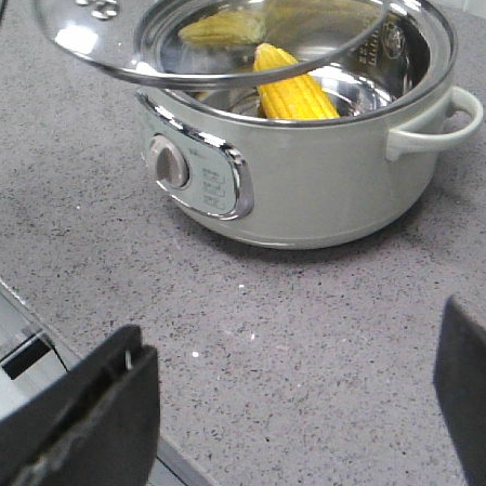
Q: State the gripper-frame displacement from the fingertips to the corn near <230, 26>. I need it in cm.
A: left: 5.4, then up: 6.0, then forward: 40.8
